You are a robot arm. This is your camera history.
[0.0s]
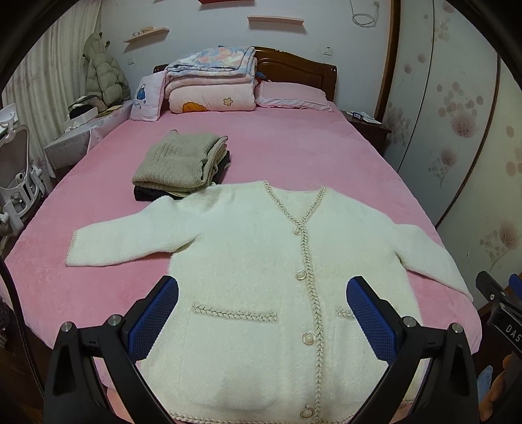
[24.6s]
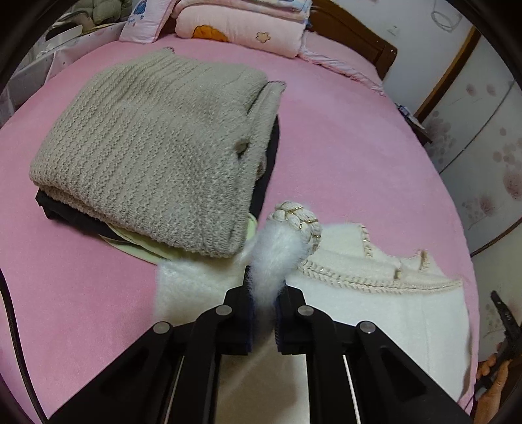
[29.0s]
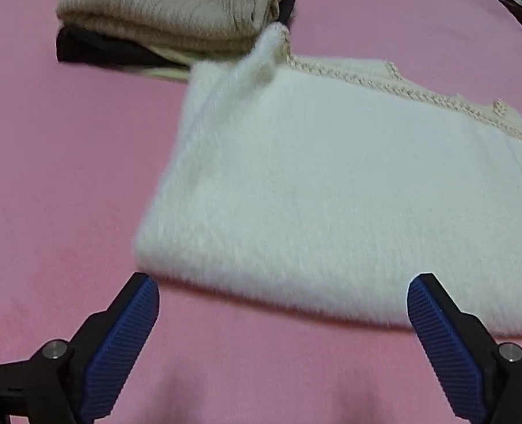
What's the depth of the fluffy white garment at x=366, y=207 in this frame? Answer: Estimated at 24.7 cm.
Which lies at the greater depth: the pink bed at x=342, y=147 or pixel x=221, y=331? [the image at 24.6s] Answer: The farther one is the pink bed at x=342, y=147.
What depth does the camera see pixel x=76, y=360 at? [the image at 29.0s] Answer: About 7.2 cm from the camera.
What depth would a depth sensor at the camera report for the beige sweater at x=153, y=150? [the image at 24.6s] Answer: The depth is 13.6 cm.
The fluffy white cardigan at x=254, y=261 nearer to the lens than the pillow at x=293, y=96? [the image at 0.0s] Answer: Yep.
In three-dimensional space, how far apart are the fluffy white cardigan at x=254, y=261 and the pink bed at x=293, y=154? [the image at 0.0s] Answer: They're about 55.6 cm apart.
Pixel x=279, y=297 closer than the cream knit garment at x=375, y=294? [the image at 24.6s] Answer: Yep.
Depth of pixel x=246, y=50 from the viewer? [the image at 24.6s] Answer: 63.1 cm, roughly.
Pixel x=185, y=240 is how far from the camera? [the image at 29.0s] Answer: It's about 20.0 cm away.
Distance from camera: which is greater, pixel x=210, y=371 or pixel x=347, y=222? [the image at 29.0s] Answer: Probably pixel x=347, y=222.
